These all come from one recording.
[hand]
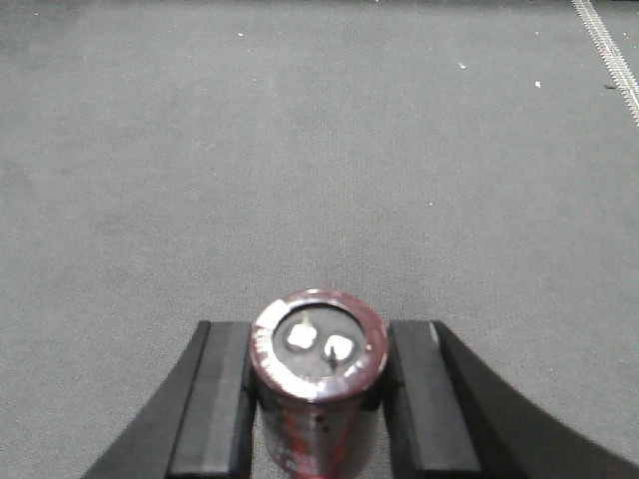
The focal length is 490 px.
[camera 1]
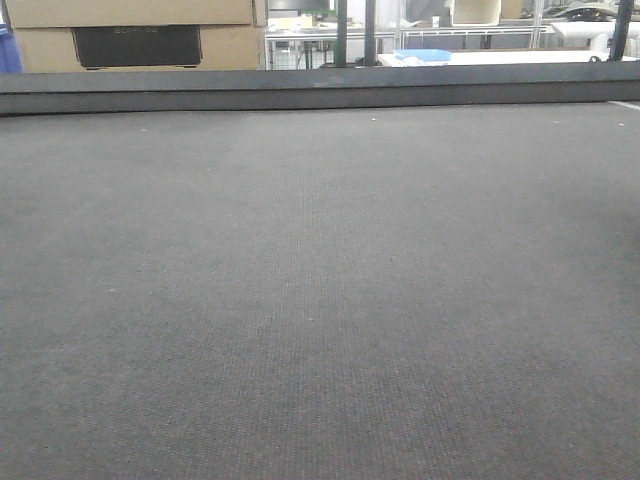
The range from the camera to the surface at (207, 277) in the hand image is 47 cm.
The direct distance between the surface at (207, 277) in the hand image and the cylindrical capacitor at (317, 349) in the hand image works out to 38 cm.
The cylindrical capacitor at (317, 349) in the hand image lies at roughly 10 cm from the camera.
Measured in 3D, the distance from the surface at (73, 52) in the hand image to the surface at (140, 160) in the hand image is 26 cm.
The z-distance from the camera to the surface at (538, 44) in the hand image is 71 cm.
